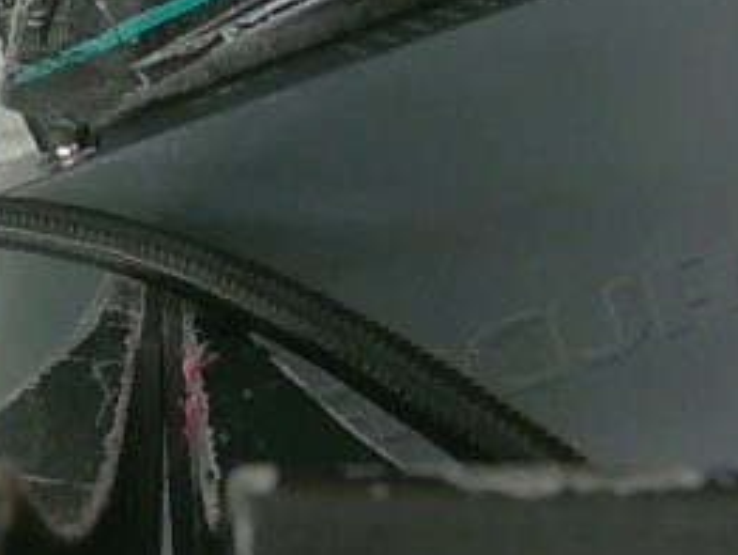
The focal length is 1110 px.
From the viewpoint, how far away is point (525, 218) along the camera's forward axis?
16.4 centimetres

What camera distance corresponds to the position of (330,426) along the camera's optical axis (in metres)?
0.090

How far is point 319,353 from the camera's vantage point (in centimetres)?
11.0

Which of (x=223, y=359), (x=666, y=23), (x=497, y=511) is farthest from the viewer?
(x=666, y=23)

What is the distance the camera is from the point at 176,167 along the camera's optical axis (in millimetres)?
150

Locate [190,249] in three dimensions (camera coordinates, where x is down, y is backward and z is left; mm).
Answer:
(-3, -133, 22)

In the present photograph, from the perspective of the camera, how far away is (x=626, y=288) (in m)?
0.170

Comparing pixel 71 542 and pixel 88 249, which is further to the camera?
pixel 88 249

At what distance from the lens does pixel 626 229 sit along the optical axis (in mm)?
168

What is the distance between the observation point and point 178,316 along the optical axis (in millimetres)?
119

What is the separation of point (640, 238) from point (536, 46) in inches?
1.29

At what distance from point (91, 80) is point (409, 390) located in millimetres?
63

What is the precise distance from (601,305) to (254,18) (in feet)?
0.227

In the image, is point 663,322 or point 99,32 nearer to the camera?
point 99,32

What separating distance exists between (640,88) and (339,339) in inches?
2.93

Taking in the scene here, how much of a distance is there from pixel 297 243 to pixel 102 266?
32 millimetres

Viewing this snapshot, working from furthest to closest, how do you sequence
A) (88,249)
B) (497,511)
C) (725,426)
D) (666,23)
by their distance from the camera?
1. (725,426)
2. (666,23)
3. (88,249)
4. (497,511)

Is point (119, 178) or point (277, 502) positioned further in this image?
point (119, 178)

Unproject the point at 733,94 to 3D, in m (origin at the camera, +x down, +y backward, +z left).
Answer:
(-0.027, -0.165, -0.051)

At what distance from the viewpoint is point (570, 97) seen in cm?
16.0

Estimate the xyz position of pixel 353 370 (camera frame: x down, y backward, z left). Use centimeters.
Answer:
(0.9, -10.8, 0.2)

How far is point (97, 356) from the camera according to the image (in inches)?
4.07
